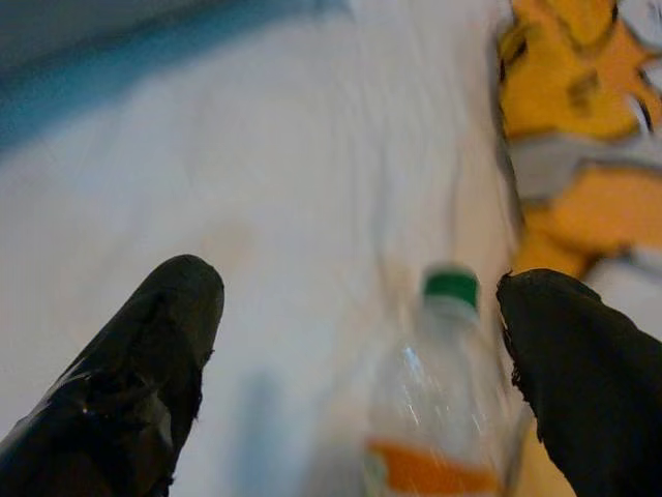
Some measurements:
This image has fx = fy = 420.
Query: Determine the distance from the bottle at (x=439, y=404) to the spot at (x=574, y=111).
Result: I get 19.9cm.
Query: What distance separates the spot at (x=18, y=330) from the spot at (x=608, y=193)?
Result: I'd say 30.6cm.
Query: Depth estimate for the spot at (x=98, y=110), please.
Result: Estimated at 25.6cm.
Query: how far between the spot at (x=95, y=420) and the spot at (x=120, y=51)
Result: Straight line: 27.9cm.
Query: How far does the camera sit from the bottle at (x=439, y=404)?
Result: Close to 21.2cm.
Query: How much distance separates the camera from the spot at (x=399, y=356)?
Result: I'd say 22.2cm.
